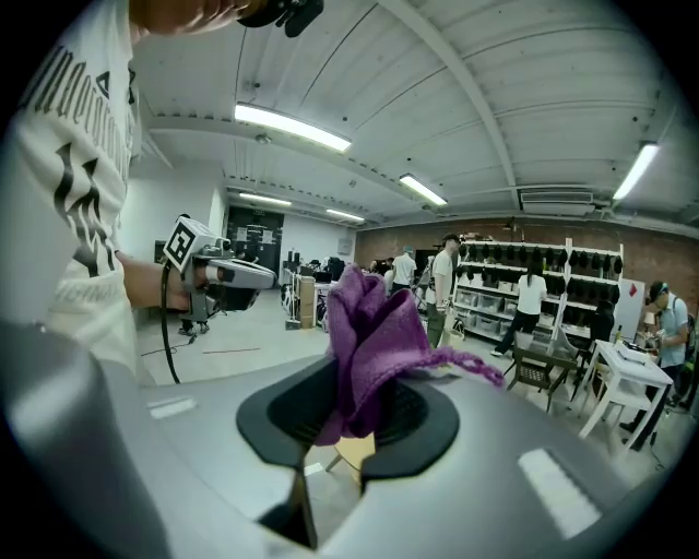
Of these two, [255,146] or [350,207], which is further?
[350,207]

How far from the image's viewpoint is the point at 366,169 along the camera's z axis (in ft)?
8.275

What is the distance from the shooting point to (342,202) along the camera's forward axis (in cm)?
454.9

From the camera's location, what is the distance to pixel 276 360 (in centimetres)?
176.0

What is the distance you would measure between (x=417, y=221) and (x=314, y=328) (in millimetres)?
3917

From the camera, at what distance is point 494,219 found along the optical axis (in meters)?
2.801

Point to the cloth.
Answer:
(371, 333)

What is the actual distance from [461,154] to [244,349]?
155.89 inches

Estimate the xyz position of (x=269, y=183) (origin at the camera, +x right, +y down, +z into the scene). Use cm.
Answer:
(-201.1, -229.1, 342.2)

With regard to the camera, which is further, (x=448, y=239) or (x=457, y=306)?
(x=457, y=306)

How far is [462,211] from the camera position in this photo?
337.9 centimetres

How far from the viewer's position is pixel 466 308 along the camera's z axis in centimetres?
279.7

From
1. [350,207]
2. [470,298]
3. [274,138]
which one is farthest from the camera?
[350,207]

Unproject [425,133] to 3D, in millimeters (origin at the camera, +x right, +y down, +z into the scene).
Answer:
(887, -1762, 1521)

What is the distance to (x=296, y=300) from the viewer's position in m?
2.948

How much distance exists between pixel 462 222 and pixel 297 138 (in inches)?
150.58

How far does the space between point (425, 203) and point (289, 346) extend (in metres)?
3.705

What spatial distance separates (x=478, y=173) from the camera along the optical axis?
78.01 inches
